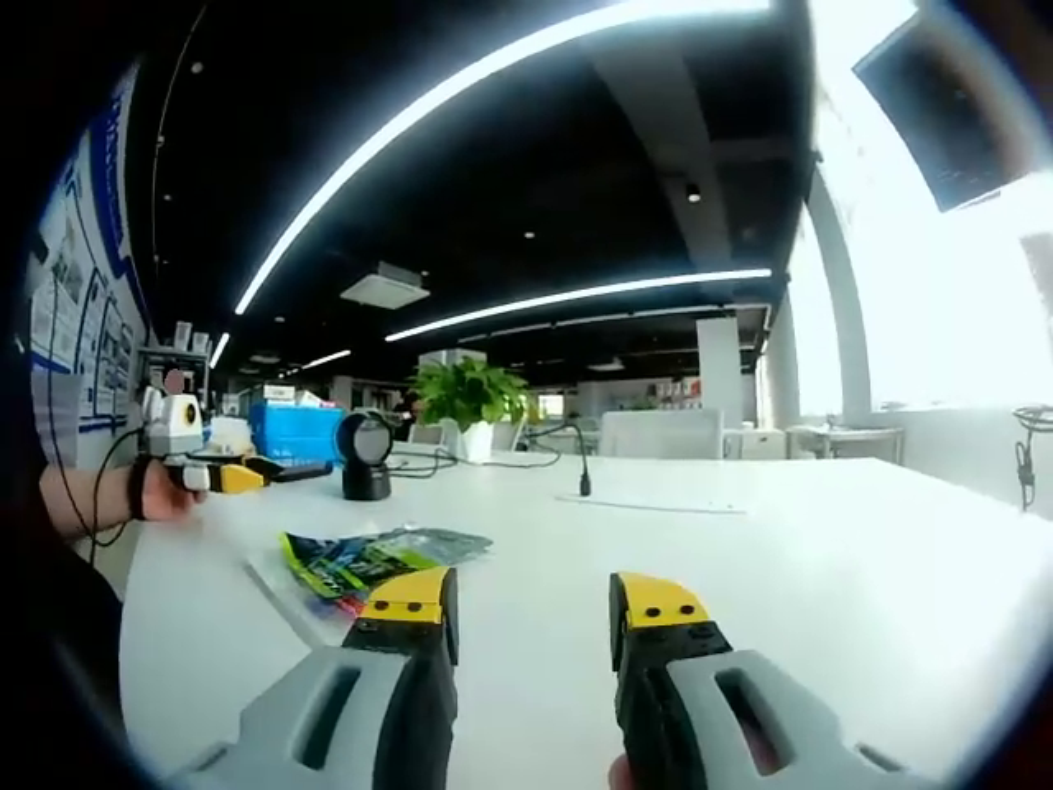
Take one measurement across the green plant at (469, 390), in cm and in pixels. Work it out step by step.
Real size ≈ 18.0 cm
Edge pixels: (464, 359), (474, 421)
Apparent size = √((474 − 464)² + (421 − 359)²) = 63 px
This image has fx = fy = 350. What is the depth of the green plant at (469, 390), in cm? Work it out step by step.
Depth = focal length × real size / apparent size = 350 × 18.0 / 63 = 100.0 cm
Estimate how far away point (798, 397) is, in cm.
332.5
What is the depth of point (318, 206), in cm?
200.4
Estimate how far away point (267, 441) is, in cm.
57.6
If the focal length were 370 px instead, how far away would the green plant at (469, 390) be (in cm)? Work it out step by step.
Depth = focal length × real size / apparent size = 370 × 18.0 / 63 = 105.7 cm
